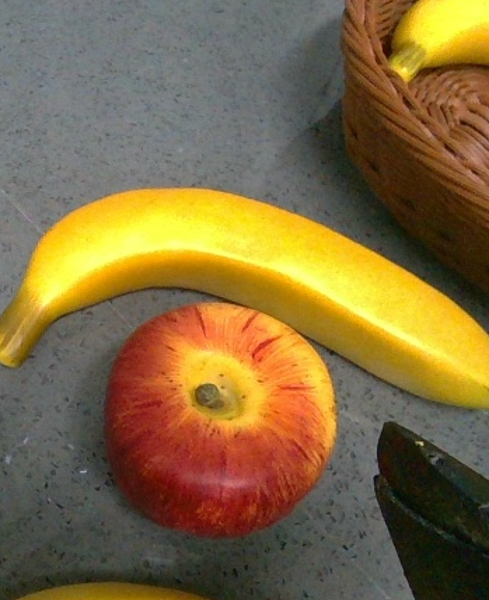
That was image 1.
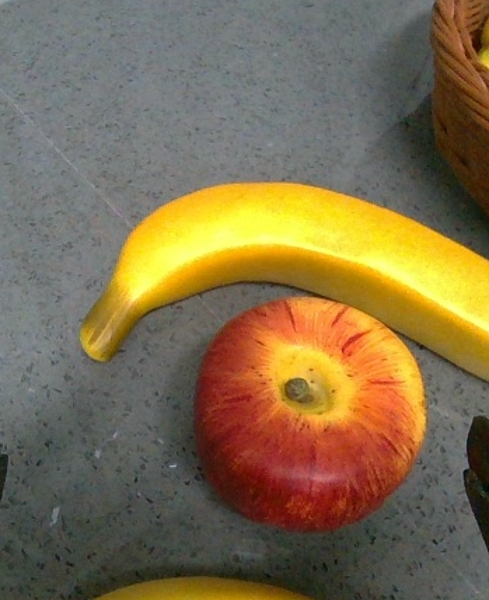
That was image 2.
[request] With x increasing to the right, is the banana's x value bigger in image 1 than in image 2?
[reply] No.
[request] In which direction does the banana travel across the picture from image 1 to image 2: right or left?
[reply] Right.
